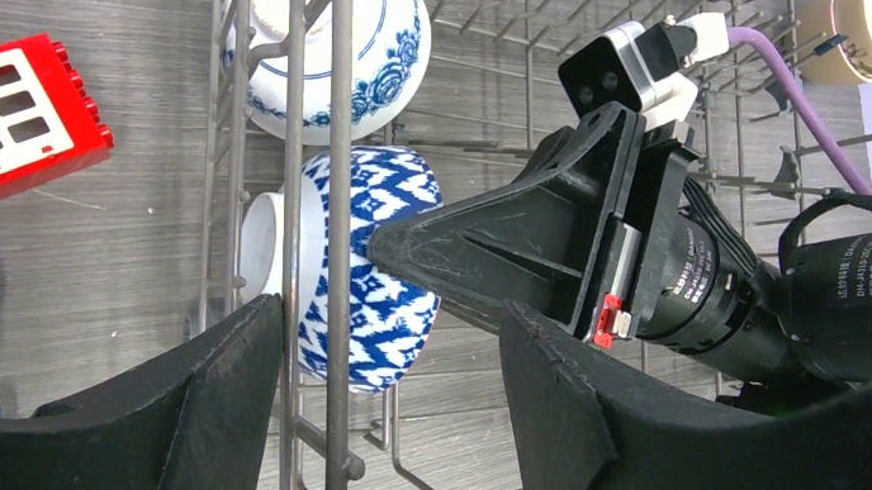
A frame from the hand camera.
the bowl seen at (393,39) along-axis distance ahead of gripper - 16 centimeters
